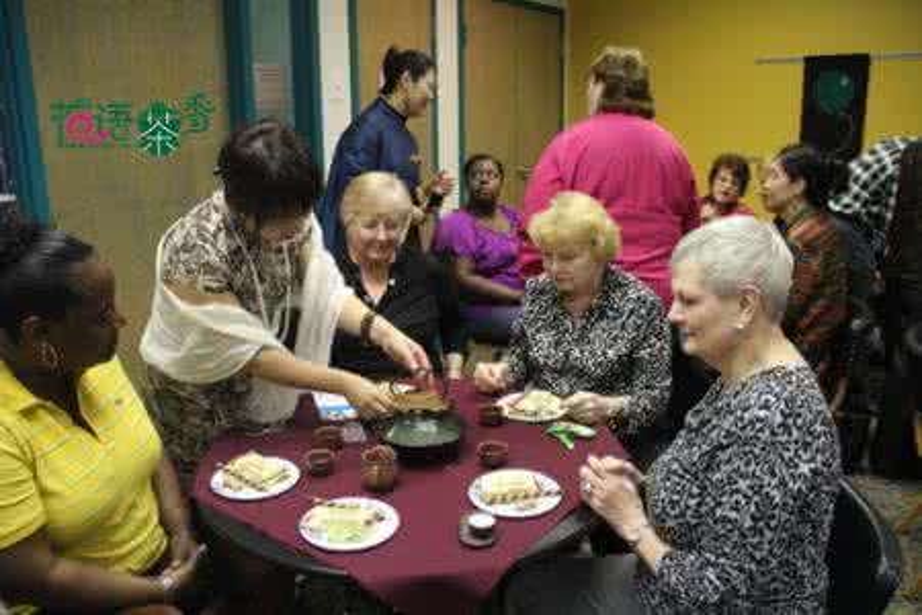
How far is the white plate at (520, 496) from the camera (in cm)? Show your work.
Edges: (466, 493), (563, 493)
Actual size: about 19.5 cm
Size in the image = 563 - 466 = 97 px
Focal length: about 800 px
Depth = focal length * actual size / size in the image = 800 * 19.5 / 97 = 160.8 cm
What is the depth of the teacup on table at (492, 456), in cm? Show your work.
Edges: (476, 453), (508, 453)
Actual size: about 7.1 cm
Size in the image = 508 - 476 = 32 px
Depth = focal length * actual size / size in the image = 800 * 7.1 / 32 = 177.5 cm
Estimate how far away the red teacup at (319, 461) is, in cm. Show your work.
Edges: (303, 462), (335, 462)
Actual size: about 6.9 cm
Size in the image = 335 - 303 = 32 px
Depth = focal length * actual size / size in the image = 800 * 6.9 / 32 = 172.5 cm
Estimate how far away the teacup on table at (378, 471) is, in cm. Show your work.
Edges: (380, 443), (380, 492)
Actual size: about 10.3 cm
Size in the image = 492 - 443 = 49 px
Depth = focal length * actual size / size in the image = 800 * 10.3 / 49 = 168.2 cm
